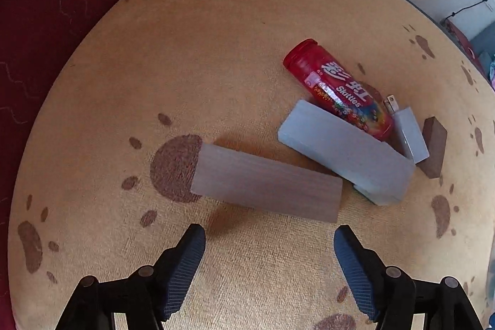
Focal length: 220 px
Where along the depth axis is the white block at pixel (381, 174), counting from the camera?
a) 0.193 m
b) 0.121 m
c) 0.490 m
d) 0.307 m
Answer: b
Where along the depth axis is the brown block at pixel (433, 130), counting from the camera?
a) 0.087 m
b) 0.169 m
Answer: b
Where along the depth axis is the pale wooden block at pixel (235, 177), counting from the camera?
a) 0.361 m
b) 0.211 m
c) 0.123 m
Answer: c
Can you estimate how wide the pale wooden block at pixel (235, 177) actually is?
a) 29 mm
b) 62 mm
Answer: a
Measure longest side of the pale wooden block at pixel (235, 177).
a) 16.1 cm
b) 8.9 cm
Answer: b
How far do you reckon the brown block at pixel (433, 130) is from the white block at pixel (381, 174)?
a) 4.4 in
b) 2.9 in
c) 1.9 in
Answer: a
